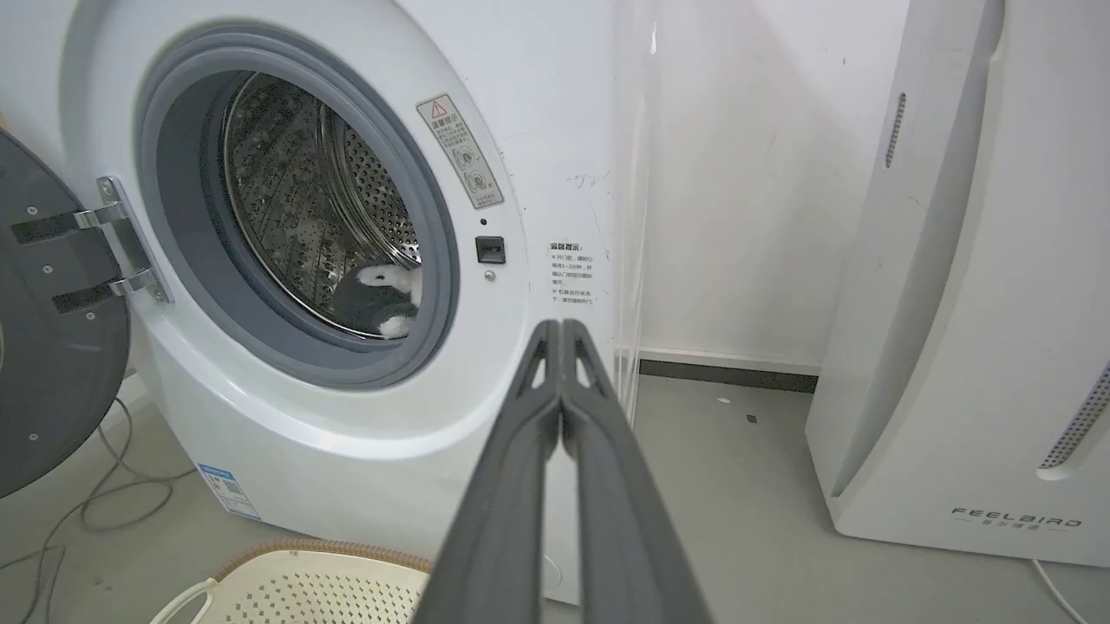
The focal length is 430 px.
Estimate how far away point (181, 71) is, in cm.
33.0
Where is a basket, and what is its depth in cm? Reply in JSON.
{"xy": [295, 581], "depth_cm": 48.7}
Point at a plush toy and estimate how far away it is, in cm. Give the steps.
Pixel: (375, 297)
Edge pixels: (372, 332), (381, 265)
Span in the image = sqrt((381 - 372)^2 + (332 - 265)^2) = 68 px
True span ≈ 9.2 cm
Depth = focal length * true span / span in the image = 430 * 9.2 / 68 = 58.2 cm
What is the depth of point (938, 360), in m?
0.419
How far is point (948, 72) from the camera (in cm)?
36.8
